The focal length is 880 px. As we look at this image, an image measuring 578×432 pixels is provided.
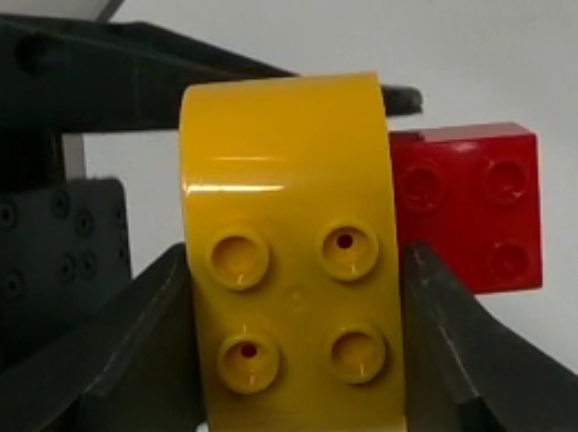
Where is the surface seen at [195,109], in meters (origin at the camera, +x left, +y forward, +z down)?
(0.014, 0.137, -0.017)

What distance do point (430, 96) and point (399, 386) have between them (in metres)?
0.387

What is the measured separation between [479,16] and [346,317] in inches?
15.79

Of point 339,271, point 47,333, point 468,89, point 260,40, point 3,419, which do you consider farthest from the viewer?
point 260,40

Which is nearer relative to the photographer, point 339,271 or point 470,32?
point 339,271

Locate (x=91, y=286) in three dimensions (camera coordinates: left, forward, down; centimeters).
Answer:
(4.6, 21.2, 1.6)

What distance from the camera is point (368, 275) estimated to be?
13.2cm

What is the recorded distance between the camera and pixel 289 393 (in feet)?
0.446

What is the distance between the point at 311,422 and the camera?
13.7 cm

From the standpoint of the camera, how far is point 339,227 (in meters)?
0.130

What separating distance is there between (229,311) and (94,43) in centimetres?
5.9

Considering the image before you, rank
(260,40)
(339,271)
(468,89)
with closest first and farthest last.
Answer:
1. (339,271)
2. (468,89)
3. (260,40)

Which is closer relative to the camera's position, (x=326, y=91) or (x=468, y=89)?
(x=326, y=91)

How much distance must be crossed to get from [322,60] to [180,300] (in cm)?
45.1

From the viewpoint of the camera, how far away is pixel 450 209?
151mm

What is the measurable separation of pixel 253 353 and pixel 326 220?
24mm

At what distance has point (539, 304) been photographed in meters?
0.435

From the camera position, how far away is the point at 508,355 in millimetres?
94

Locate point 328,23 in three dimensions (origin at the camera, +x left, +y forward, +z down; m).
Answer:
(-0.026, 0.565, -0.126)

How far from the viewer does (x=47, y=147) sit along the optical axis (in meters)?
0.200

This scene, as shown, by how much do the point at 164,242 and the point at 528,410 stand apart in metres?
0.525

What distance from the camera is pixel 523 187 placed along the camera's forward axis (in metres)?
0.150

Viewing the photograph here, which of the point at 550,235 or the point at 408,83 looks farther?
the point at 408,83
